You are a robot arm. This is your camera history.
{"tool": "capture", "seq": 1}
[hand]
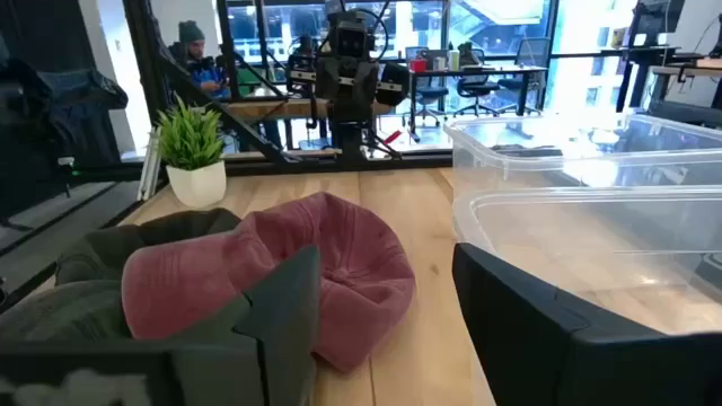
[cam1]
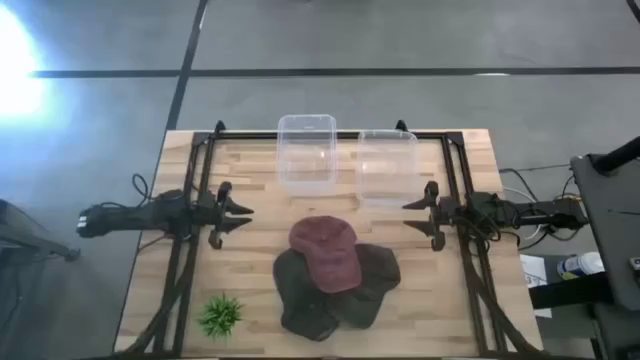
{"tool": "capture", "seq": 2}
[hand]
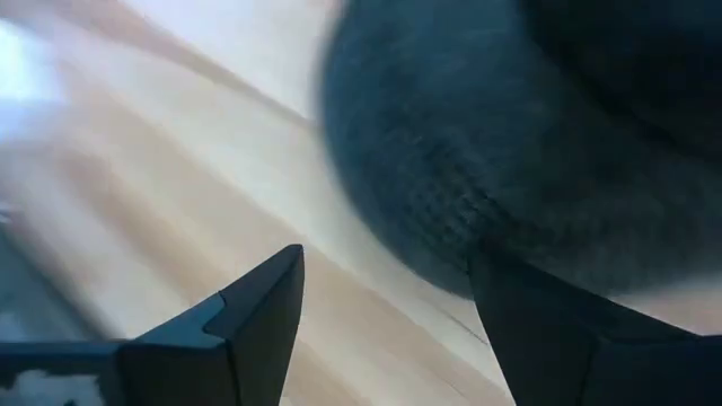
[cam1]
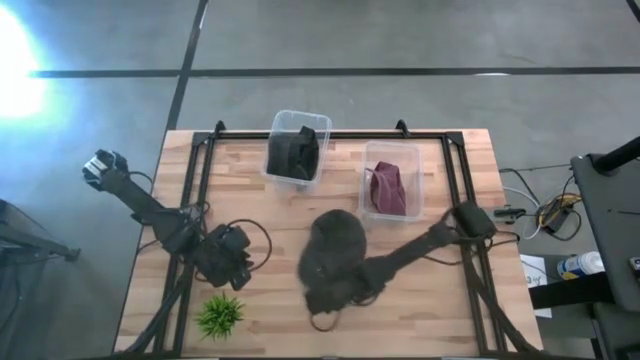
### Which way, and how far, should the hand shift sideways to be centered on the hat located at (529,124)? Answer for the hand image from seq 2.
0.042 metres to the right, approximately.

